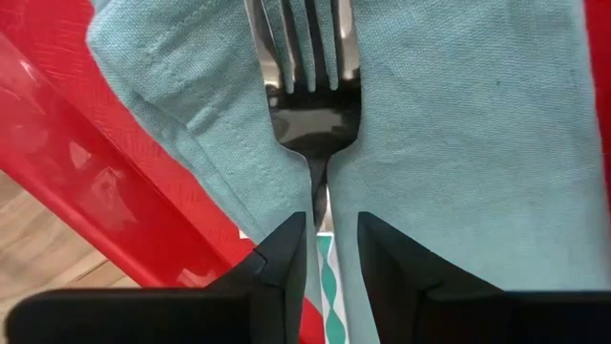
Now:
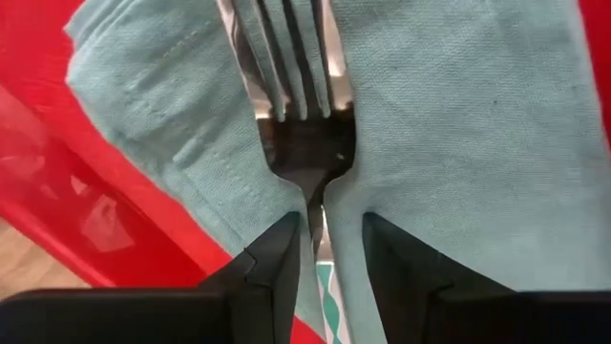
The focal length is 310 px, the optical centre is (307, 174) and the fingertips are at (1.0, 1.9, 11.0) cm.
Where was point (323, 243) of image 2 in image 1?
[324, 216]
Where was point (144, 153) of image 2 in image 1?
[160, 118]
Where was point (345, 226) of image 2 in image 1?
[346, 202]
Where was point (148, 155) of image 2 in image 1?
[163, 120]
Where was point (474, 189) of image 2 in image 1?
[472, 167]
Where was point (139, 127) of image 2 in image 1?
[157, 91]
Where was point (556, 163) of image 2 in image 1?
[549, 145]
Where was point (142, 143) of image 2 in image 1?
[159, 108]
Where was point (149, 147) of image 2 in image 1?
[165, 112]
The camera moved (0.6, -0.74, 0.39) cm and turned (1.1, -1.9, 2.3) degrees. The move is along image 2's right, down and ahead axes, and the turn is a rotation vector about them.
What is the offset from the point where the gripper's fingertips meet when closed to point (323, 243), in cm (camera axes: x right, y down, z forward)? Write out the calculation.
Match in image 1: (324, 216)
Lens distortion: small
With the camera's turn undone = (324, 216) rotated by (-1.1, 1.9, -2.3) degrees = (336, 221)
Disparity in y = 221 - 243 = -22 px
Pixels from centre = 221 - 174 = 47 px
Depth = (focal length · move down - pixels from centre · move ahead) / disparity = (310 · (-0.74) - 47 · 0.39) / (-22) = (-229.4 - 18.33) / (-22) = -247.73 / (-22) = 11.3 cm
Right of the camera = (x - centre x) · depth / focal length = (323 - 307) · 11.3 / 310 = 0.6 cm
Down from the camera = (y - centre y) · depth / focal length = (243 - 174) · 11.3 / 310 = 2.5 cm
Offset = (right, down, depth) - fingertips = (0.6, 2.5, 11.3) - (1.0, 1.9, 11.0) = (-0.4, 0.6, 0.3) cm
Between the fingers? yes
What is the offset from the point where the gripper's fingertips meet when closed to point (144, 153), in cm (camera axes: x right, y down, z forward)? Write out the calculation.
Match in image 1: (160, 118)
Lens distortion: small
With the camera's turn undone = (160, 118) rotated by (-1.1, 1.9, -2.3) degrees = (171, 131)
Disparity in x = 171 - 144 = 27 px
Pixels from centre = 171 - 307 = -136 px
Depth = (focal length · move right - pixels from centre · move ahead) / disparity = (310 · 0.6 - (-136) · 0.39) / 27 = (186 - (-53.04)) / 27 = 239.04 / 27 = 8.9 cm
Right of the camera = (x - centre x) · depth / focal length = (144 - 307) · 8.9 / 310 = -4.7 cm
Down from the camera = (y - centre y) · depth / focal length = (153 - 174) · 8.9 / 310 = -0.6 cm
Offset = (right, down, depth) - fingertips = (-4.7, -0.6, 8.9) - (1.0, 1.9, 11.0) = (-5.7, -2.5, -2.1) cm
Between the fingers? no
